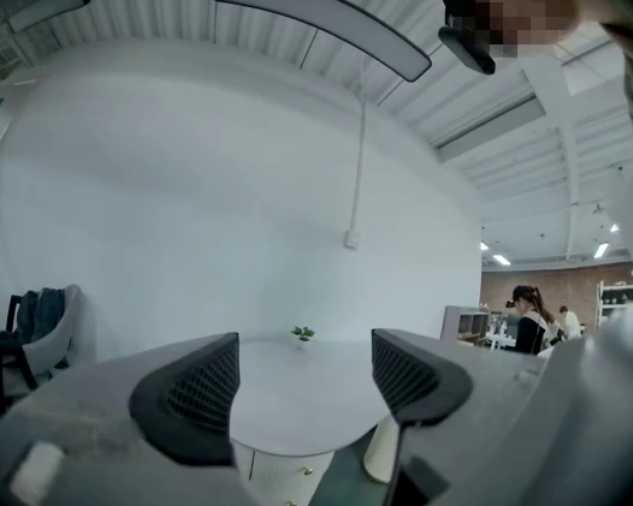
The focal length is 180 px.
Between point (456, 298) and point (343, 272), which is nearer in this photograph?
point (343, 272)

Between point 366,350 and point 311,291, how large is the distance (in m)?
0.510

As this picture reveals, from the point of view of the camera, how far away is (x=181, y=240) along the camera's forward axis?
67.3 cm

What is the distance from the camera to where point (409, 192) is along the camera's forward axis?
4.232 feet

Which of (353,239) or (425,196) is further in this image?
(425,196)

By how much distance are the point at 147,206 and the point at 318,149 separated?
956 mm

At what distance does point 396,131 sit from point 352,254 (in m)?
1.194

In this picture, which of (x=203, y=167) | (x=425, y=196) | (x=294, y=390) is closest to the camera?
(x=294, y=390)

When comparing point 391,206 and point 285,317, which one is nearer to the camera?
point 285,317

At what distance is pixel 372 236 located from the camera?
1101 millimetres

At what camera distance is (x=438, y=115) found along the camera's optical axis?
1144mm

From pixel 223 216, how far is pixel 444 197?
6.209 ft

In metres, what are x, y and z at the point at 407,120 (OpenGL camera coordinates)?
(0.846, 1.181, -1.312)

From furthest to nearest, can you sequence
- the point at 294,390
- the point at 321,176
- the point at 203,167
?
the point at 321,176 → the point at 203,167 → the point at 294,390

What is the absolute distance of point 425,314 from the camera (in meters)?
1.301

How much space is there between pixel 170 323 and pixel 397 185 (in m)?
1.606

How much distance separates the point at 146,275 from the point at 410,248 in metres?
1.572

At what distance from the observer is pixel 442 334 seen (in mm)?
1377

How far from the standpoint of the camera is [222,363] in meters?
0.071

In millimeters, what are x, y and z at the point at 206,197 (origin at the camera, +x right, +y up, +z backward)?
(-507, 251, -723)

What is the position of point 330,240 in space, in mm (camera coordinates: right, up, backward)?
(76, 65, -975)

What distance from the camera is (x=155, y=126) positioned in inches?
23.67

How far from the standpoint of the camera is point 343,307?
99.0 cm
